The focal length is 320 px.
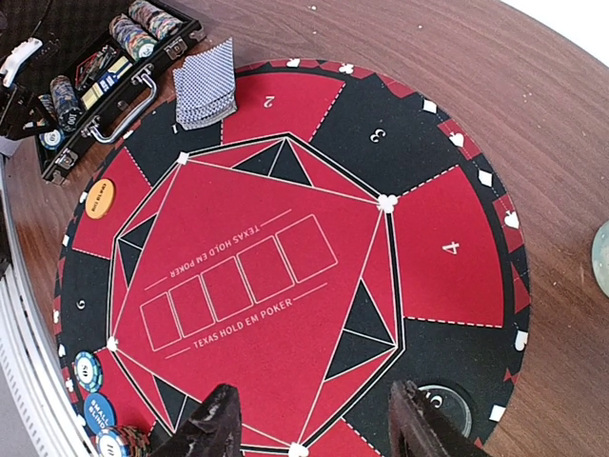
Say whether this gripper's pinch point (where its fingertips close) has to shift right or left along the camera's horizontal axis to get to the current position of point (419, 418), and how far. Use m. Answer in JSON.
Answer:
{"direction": "right", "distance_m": 0.026}

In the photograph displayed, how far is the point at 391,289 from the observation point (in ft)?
0.757

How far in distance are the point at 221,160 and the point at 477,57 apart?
28.7 centimetres

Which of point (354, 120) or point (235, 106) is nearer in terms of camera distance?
point (354, 120)

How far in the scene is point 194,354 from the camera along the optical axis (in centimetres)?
24.7

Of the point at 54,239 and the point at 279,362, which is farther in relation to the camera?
the point at 54,239

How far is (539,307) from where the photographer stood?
20.2 centimetres

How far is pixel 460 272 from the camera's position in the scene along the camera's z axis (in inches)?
8.77

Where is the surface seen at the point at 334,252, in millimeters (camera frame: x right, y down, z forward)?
(20, 21, 249)

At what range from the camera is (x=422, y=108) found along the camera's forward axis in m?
0.271

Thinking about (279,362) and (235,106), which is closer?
(279,362)

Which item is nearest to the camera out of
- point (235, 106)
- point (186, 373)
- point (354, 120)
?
point (186, 373)

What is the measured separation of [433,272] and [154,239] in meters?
0.251

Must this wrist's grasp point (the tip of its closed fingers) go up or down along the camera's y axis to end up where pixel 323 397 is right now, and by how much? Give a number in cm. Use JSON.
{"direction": "down", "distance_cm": 7.3}

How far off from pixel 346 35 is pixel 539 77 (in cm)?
21.8

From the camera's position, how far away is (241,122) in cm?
30.8

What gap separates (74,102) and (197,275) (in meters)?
0.346

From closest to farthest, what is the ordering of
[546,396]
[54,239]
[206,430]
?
[206,430] < [546,396] < [54,239]

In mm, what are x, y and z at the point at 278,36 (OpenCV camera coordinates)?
(-37, -227, 343)

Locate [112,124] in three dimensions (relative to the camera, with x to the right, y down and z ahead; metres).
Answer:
(-0.262, -0.135, 0.363)

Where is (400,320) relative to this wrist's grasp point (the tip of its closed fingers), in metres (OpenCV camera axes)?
(0.065, 0.014, 0.131)

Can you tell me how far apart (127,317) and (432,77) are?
0.379 metres

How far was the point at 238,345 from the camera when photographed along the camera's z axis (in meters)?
0.242

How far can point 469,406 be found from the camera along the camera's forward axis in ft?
0.626

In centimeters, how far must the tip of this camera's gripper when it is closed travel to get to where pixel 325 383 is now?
14.2

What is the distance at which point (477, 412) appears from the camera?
188mm
